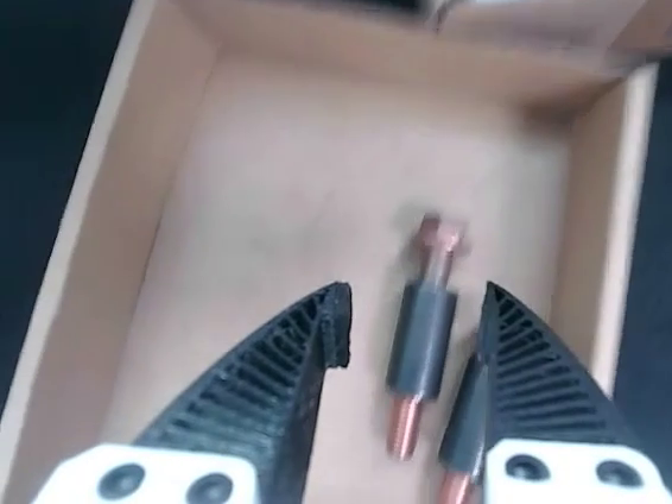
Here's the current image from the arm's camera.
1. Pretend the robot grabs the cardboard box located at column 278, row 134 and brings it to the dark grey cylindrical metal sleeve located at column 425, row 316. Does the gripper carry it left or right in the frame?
right
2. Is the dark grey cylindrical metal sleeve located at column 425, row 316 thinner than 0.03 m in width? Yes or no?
Yes
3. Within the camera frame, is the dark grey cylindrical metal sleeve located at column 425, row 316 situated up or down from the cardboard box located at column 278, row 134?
down
